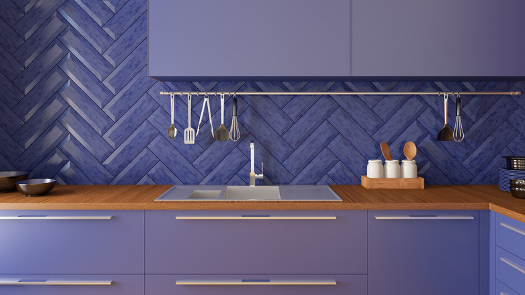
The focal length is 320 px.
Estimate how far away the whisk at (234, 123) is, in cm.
223.4
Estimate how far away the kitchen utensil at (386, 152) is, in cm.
218.8
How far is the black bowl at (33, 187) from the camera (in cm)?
179.9
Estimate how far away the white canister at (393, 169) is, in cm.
206.6
